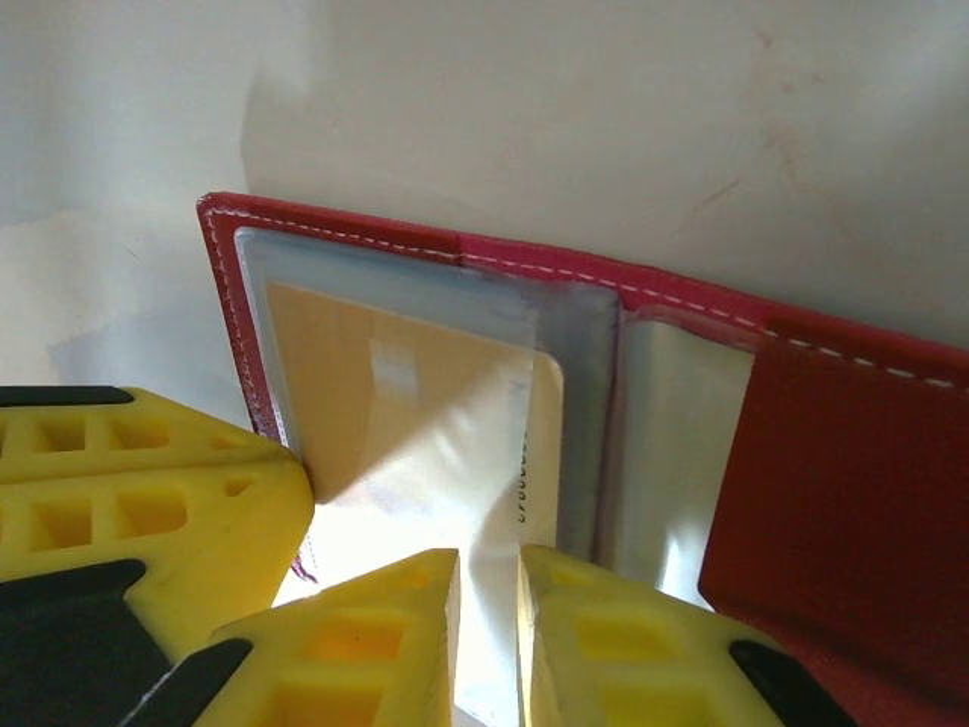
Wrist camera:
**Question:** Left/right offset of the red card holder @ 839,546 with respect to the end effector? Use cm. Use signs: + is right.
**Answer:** +4.1

